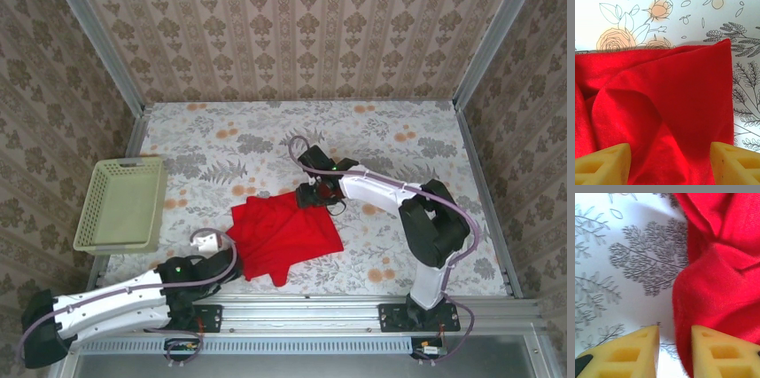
Input: Along the direction of approach, how far does the t-shirt at pixel (753, 247) lie ahead of the tips?
Output: 4.1 cm
Input: Does the end effector have to travel left to line up with the t-shirt at pixel (753, 247)?
Output: No
Input: My camera shows the t-shirt at pixel (753, 247); should I move up or down in this frame to point straight at it?
Output: Up
